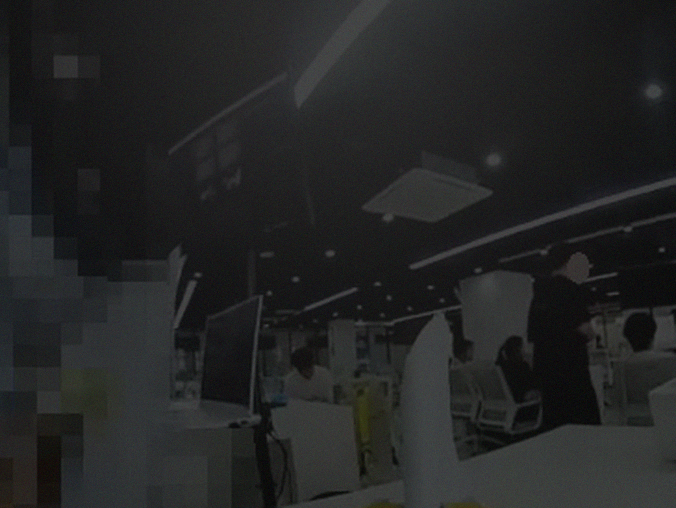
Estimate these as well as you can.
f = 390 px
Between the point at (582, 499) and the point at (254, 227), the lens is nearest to the point at (582, 499).
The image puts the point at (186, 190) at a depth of 0.96 meters.
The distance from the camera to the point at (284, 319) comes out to 5.35 meters.
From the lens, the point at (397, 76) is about 2.57 meters away.
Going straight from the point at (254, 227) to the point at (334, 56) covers 1.49 meters.
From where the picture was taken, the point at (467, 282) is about 5.82 meters away.
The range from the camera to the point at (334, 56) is 1.93 meters.
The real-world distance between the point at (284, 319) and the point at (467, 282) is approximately 2.84 meters.
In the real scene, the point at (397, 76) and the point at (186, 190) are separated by 2.08 meters, point to point.
